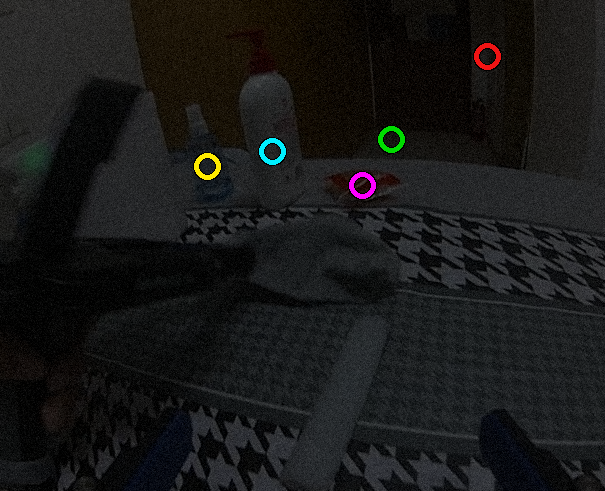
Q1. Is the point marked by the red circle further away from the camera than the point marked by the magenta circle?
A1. Yes.

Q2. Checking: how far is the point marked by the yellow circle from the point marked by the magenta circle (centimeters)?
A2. The distance of the point marked by the yellow circle from the point marked by the magenta circle is about 19.9 cm.

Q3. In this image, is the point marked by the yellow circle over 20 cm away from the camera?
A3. Yes.

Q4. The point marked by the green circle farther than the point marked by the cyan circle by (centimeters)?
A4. The range offset of the point marked by the green circle beyond the point marked by the cyan circle is 299.5 cm.

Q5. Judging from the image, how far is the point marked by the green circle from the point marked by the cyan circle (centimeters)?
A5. In the real scene, the point marked by the green circle and the point marked by the cyan circle are separated by 328.4 cm, point to point.

